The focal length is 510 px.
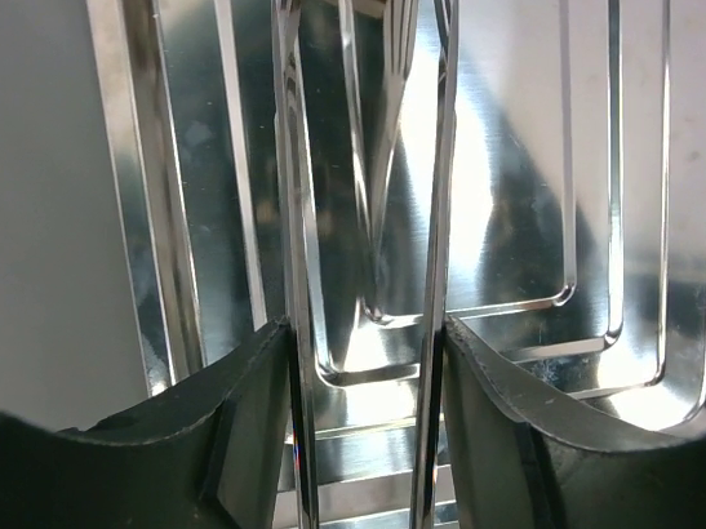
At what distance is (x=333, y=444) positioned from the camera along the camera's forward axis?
20.7cm

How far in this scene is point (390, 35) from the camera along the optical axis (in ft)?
0.611

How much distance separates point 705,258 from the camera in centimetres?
21.7

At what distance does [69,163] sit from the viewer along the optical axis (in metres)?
0.180

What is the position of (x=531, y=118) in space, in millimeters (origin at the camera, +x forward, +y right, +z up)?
(198, 71, 58)

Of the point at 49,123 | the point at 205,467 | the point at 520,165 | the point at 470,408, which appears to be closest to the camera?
the point at 205,467

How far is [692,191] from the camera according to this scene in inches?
8.31

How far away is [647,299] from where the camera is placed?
0.216m

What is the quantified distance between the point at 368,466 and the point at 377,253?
0.090 metres

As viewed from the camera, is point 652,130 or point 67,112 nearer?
point 67,112

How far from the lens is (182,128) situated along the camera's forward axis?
0.598 ft

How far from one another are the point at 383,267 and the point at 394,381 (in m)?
0.047

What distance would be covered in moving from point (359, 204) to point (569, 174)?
8.8 centimetres

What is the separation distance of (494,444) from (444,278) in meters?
0.123

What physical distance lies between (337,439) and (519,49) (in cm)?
17.1

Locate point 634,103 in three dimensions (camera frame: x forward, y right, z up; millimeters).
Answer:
(202, 115, 66)

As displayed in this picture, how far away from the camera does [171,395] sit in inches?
3.52

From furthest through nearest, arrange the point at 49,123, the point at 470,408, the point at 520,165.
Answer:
the point at 520,165 → the point at 49,123 → the point at 470,408

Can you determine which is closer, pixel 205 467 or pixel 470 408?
pixel 205 467

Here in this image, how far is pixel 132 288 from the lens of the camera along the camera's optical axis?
7.22 inches

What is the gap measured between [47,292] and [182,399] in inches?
5.10

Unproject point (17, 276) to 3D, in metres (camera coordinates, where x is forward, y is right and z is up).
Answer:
(0.184, -0.122, -0.004)
